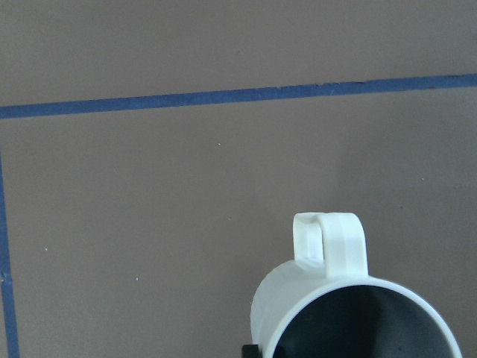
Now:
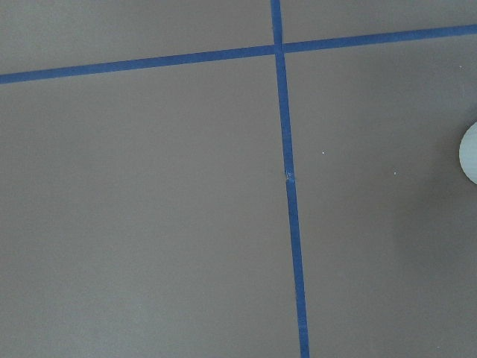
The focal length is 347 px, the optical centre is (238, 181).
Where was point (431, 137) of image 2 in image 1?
[183, 233]
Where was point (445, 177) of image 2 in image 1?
[202, 284]
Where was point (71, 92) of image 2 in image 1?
out of view
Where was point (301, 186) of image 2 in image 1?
[20, 289]
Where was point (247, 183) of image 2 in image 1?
out of view
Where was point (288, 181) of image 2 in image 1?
[3, 283]
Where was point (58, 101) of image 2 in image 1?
out of view
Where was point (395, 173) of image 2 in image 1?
[138, 277]
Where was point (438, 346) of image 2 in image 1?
out of view
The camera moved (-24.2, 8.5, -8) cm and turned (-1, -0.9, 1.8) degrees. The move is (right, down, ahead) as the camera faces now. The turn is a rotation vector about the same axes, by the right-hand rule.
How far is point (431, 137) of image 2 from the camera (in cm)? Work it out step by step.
Match in image 1: (183, 233)
Lens distortion: small
Corrected for the turn = (183, 233) rotated by (1, 0.9, -1.8) degrees = (190, 228)
Shift in x = 190 - 431 = -241 px
Pixels from centre = 190 - 238 = -48 px
Depth = (focal length * move right - pixels from centre * move ahead) / shift = (347 * (-24.2) - (-48) * (-8)) / (-241) = (-8397.4 - 384) / (-241) = -8781.4 / (-241) = 36.4 cm
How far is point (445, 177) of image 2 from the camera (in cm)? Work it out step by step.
Match in image 1: (202, 284)
Lens distortion: small
Corrected for the turn = (202, 284) rotated by (1, 0.9, -1.8) degrees = (211, 278)
Shift in x = 211 - 445 = -234 px
Pixels from centre = 211 - 238 = -27 px
Depth = (focal length * move right - pixels from centre * move ahead) / shift = (347 * (-24.2) - (-27) * (-8)) / (-234) = (-8397.4 - 216) / (-234) = -8613.4 / (-234) = 36.8 cm
